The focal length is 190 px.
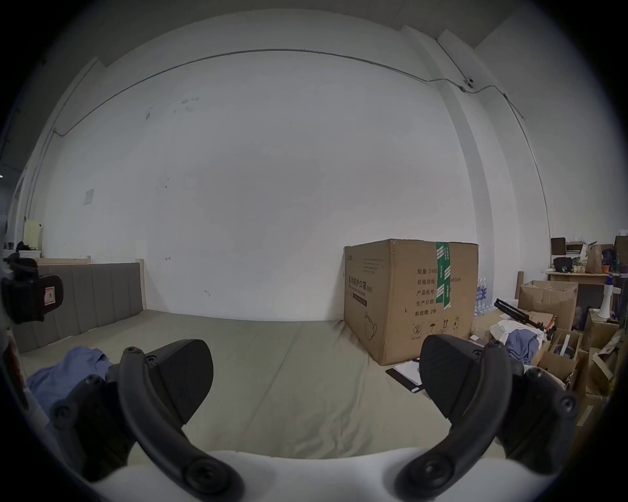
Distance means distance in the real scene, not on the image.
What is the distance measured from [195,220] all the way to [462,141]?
9.266ft

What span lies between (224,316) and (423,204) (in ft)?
5.728

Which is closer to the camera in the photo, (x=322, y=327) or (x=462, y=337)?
(x=462, y=337)

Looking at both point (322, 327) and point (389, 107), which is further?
point (389, 107)

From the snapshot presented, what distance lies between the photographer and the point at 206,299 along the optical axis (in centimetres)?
110.9

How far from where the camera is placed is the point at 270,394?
1.449 ft

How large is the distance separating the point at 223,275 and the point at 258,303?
0.985 feet

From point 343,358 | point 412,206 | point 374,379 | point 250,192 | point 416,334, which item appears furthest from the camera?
point 412,206

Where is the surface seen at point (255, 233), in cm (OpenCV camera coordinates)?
(-37.6, -11.4, 117.2)

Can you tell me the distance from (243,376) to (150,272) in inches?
45.53

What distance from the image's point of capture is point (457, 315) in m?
0.651

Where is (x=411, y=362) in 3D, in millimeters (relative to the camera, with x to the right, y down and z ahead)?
(389, 443, 591)

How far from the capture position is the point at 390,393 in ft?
1.416

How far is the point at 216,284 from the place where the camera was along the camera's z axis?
112.4 cm

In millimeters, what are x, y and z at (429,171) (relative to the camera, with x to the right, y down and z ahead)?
(1048, -722, 1380)

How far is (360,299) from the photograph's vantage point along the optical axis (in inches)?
35.98

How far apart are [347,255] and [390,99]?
5.435ft

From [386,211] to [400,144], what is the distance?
669 mm

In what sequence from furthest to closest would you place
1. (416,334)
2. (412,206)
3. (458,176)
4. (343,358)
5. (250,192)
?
(458,176)
(412,206)
(250,192)
(343,358)
(416,334)

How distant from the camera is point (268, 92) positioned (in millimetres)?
1210

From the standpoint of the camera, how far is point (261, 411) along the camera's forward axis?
0.363 meters

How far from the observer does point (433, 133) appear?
1.430 metres
